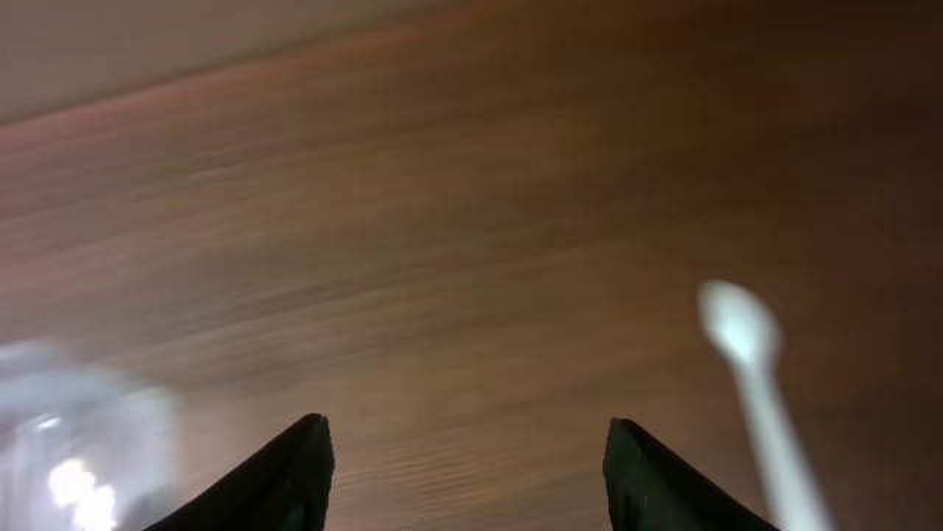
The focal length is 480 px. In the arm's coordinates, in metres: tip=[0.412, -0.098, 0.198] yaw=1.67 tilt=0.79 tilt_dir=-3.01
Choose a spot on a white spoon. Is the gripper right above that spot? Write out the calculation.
White spoon: at (738, 319)
Spot straight below the gripper: (479, 442)
Error right in the image: about 0.168 m
Error up in the image: about 0.075 m
Image right, in the arm's axes = (cos(yaw), sin(yaw)) = (cos(1.67), sin(1.67)) = (-0.099, 0.995)
Image up, in the arm's axes = (-sin(yaw), cos(yaw)) = (-0.995, -0.099)
Move = error right * image right + error up * image up = 0.168 * (-0.099, 0.995) + 0.075 * (-0.995, -0.099) = (-0.091, 0.160) m
Goal = tip + move = (0.412, -0.098) + (-0.091, 0.160) = (0.321, 0.062) m
Length of the move = sqrt((-0.091)^2 + 0.160^2) = 0.184 m
Lined up (within 0.02 m)? 0.184 >= 0.02, so no
